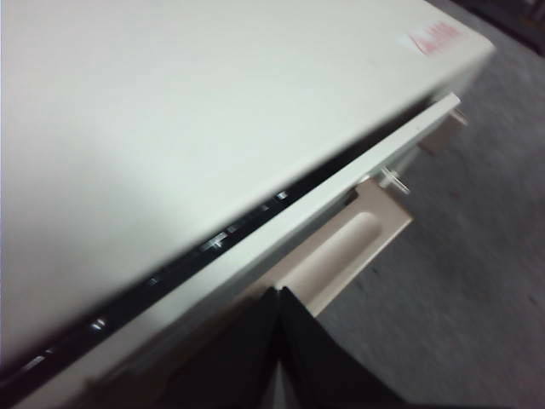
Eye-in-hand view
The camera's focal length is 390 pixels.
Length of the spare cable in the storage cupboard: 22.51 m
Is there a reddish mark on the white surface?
Yes, near the top right
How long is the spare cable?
The spare cable is 22.51 m long.
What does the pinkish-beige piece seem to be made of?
Smooth plastic, it seems
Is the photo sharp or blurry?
Blurry
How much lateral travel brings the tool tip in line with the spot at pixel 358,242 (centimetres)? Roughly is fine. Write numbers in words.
three centimetres right
